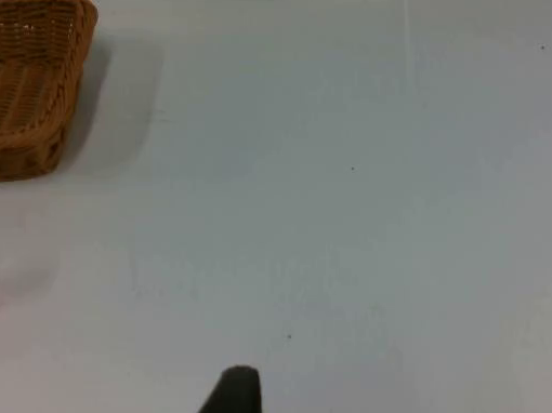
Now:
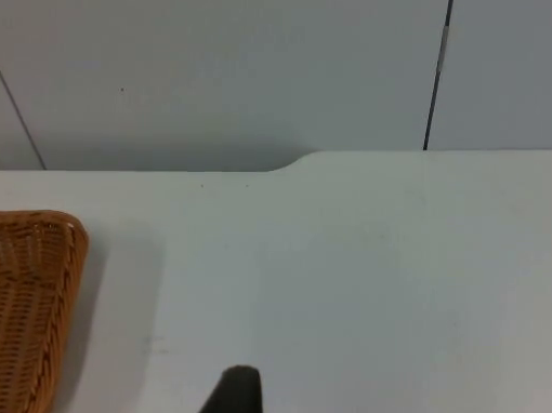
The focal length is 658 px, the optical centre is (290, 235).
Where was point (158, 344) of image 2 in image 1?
[159, 114]
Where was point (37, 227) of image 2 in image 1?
[51, 6]
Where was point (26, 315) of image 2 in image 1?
[39, 87]
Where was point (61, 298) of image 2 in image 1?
[70, 58]
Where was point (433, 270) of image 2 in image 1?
[408, 70]
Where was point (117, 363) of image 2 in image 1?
[121, 126]
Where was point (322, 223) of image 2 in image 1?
[309, 36]
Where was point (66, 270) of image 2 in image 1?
[78, 37]
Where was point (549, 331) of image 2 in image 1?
[508, 111]
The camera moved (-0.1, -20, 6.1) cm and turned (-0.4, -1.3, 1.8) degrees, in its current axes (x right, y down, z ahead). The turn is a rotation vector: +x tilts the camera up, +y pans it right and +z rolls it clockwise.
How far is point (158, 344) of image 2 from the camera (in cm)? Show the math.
In image 1: (159, 114)
Lens distortion: small
With the camera's turn undone = (159, 114) rotated by (0.4, 1.3, -1.8) degrees = (171, 114)
Shift in y = 114 − 344 = -230 px
Pixels from centre = 114 − 235 = -121 px
Depth = (focal length × move down − pixels from centre × move ahead) / shift = (658 × (-20) − (-121) × 6.1) / (-230) = (-13160 − (-738.1)) / (-230) = -12421.9 / (-230) = 54.0 cm
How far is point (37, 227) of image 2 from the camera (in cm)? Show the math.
In image 1: (51, 6)
Lens distortion: small
With the camera's turn undone = (51, 6) rotated by (0.4, 1.3, -1.8) degrees = (60, 10)
Shift in y = 10 − 227 = -217 px
Pixels from centre = 10 − 235 = -225 px
Depth = (focal length × move down − pixels from centre × move ahead) / shift = (658 × (-20) − (-225) × 6.1) / (-217) = (-13160 − (-1372.5)) / (-217) = -11787.5 / (-217) = 54.3 cm
